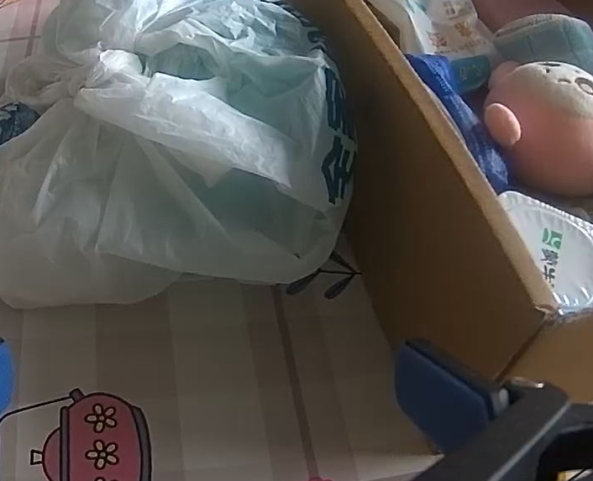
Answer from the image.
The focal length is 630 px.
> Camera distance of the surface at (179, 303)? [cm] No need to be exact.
31
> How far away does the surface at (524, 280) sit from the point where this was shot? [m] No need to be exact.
0.19
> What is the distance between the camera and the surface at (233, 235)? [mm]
263
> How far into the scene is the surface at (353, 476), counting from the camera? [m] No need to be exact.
0.26
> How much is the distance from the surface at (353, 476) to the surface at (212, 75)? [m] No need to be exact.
0.19
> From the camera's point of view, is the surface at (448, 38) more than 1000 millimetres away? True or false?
false
